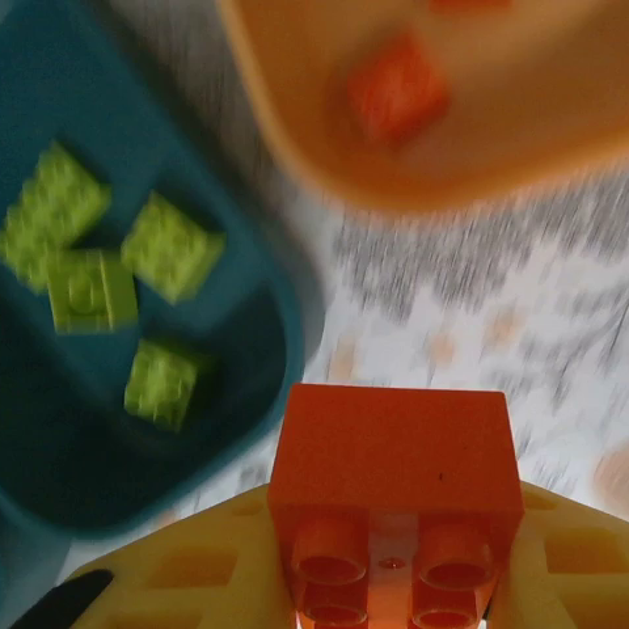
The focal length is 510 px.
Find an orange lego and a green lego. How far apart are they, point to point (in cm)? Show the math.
Orange lego: pixel (397, 507), depth ~ 6.4 cm
Green lego: pixel (167, 249), depth ~ 22.3 cm
Gap across the image ~ 10.9 cm
Depth gap = 22.3 - 6.4 = 15.9 cm
Distance = sqrt(gap across the image**2 + depth gap**2) = sqrt(10.9**2 + 15.9**2) = 19.3 cm
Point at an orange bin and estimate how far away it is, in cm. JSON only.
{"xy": [566, 85], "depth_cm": 19.7}
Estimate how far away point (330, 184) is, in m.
0.161
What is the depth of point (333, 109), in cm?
20.8
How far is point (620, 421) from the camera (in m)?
0.219
